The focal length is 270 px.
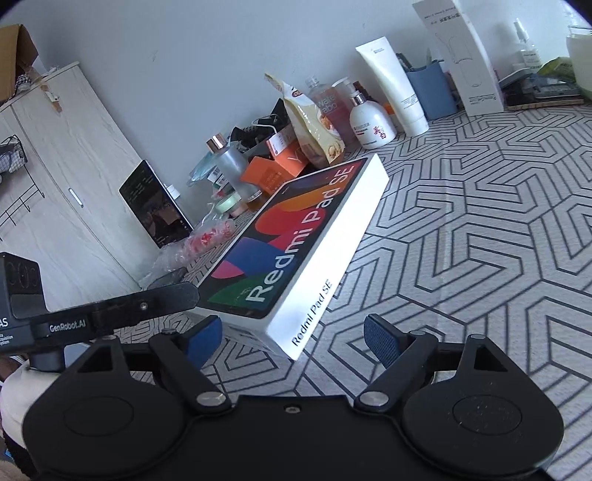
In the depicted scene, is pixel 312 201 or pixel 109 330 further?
pixel 312 201

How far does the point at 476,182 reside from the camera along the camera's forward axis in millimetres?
232

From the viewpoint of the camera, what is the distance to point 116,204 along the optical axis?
3.048 feet

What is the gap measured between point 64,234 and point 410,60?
1165mm

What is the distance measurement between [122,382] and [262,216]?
0.336 meters

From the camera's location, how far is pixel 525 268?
0.451 ft

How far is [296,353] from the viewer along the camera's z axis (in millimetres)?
207

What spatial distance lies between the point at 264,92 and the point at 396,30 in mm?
365

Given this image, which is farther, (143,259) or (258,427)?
(143,259)

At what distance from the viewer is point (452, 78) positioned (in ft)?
1.157

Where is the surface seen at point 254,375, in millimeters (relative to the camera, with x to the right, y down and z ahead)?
(-31, 100, 217)

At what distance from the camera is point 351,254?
10.40 inches

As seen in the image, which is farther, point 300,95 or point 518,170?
point 300,95

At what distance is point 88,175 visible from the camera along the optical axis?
2.748 feet

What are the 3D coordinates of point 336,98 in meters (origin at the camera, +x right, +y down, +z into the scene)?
(0.095, -0.335, 0.512)

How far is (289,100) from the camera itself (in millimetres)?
403

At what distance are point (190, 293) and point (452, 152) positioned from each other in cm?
34.4

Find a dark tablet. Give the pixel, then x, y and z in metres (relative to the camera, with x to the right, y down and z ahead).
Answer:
(155, 207), at (-0.331, -0.120, 0.608)
